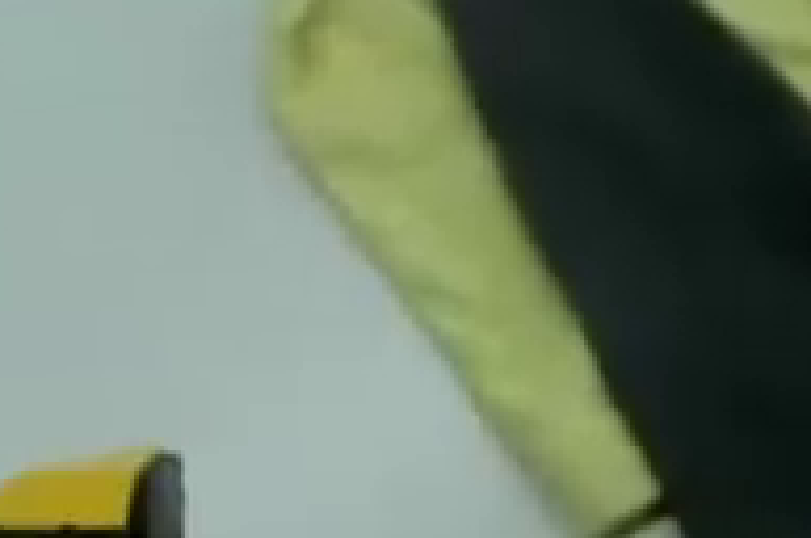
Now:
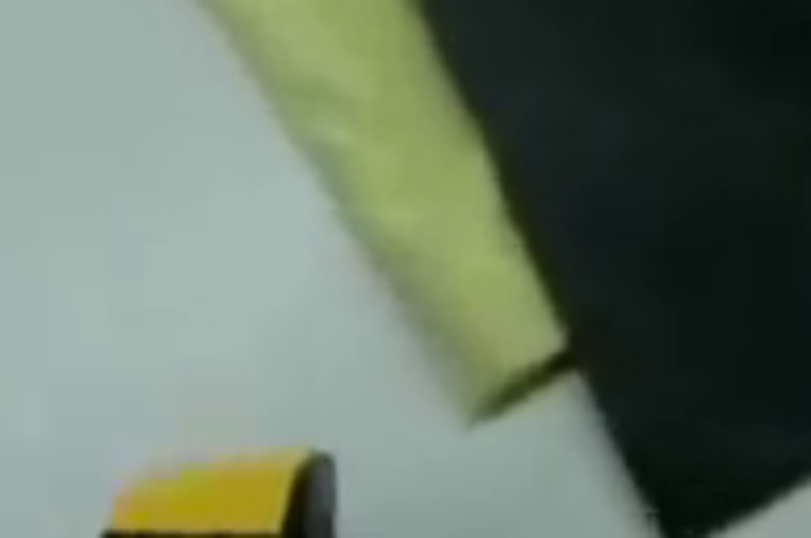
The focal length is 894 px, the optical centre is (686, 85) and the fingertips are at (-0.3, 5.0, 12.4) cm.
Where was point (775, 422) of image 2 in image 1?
out of view
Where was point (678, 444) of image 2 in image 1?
out of view
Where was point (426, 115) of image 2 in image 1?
[531, 308]
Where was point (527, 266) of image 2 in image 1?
[624, 432]
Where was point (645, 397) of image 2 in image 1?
[726, 536]
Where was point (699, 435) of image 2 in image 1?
out of view
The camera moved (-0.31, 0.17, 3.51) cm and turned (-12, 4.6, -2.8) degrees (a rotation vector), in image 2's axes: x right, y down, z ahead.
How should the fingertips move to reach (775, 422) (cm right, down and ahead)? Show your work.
In image 1: out of view, so can't triangulate
Depth by eye ≈ 15.7 cm
Right of the camera ≈ 1.6 cm
Down from the camera ≈ 6.3 cm
Offset = (right, down, depth) - fingertips = (1.6, 6.3, 15.7) - (-0.3, 5.0, 12.4) = (1.9, 1.3, 3.3) cm
Between the fingers? no
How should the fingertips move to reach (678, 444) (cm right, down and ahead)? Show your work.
In image 1: out of view, so can't triangulate
Depth by eye ≈ 15.0 cm
Right of the camera ≈ -0.1 cm
Down from the camera ≈ 6.4 cm
Offset = (right, down, depth) - fingertips = (-0.1, 6.4, 15.0) - (-0.3, 5.0, 12.4) = (0.2, 1.4, 2.6) cm
Between the fingers? no
